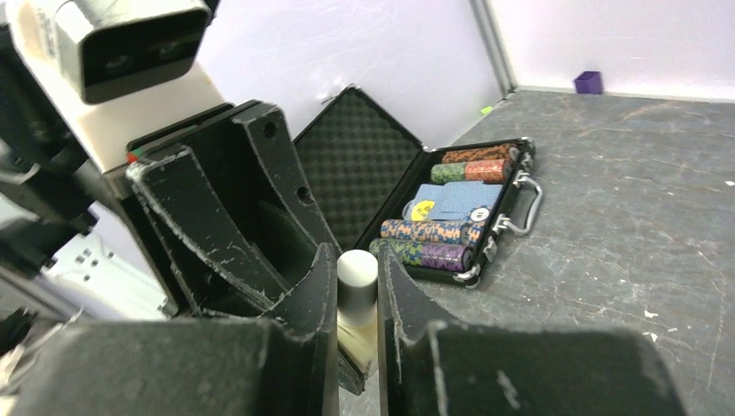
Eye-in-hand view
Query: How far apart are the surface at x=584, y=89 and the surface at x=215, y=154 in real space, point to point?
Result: 30 inches
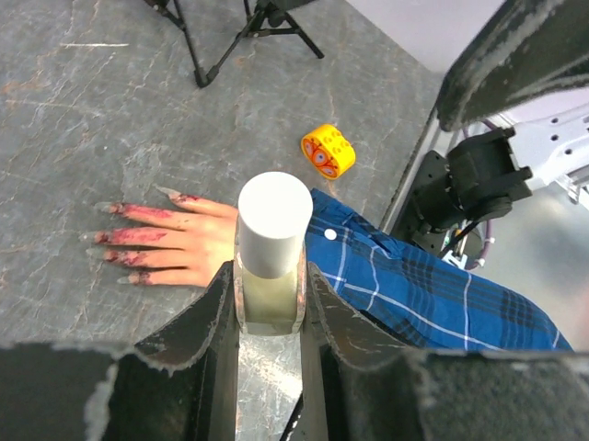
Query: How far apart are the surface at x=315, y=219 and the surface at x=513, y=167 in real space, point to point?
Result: 8 inches
